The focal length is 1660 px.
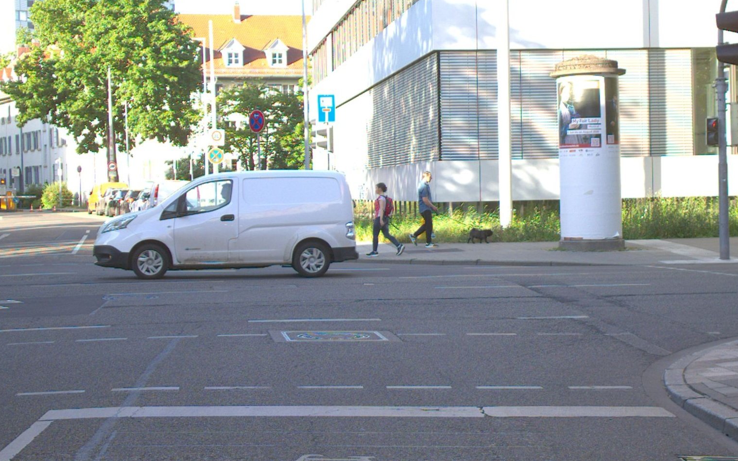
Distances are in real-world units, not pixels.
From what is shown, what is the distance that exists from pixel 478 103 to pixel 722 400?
3541cm

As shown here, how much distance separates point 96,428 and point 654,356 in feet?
20.3

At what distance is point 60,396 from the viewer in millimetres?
12495

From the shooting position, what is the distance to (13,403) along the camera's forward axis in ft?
40.3

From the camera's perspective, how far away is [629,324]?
18.1 m

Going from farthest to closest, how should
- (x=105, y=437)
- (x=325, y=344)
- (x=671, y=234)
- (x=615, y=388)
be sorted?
(x=671, y=234), (x=325, y=344), (x=615, y=388), (x=105, y=437)

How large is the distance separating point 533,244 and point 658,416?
26852 millimetres

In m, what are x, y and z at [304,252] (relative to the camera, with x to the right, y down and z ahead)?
(-1.09, 0.37, 28.29)

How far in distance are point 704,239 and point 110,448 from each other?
30.0 meters

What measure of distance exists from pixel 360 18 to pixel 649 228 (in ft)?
118

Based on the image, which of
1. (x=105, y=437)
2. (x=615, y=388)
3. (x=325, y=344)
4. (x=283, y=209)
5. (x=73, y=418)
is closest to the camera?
(x=105, y=437)

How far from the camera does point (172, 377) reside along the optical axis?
13.5 meters

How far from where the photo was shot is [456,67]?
4693 cm

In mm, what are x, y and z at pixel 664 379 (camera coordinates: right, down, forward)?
(2402, 1205, 13528)

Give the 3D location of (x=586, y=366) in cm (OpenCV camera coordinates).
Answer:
(189, 117, 1442)

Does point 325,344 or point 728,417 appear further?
point 325,344

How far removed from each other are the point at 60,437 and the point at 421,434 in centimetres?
226

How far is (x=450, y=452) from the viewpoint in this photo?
9.88 meters

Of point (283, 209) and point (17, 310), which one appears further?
point (283, 209)

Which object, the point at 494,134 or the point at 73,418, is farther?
the point at 494,134

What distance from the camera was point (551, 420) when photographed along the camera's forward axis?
11132 mm

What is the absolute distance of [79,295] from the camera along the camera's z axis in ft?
78.7

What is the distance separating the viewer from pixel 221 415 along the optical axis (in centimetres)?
1130
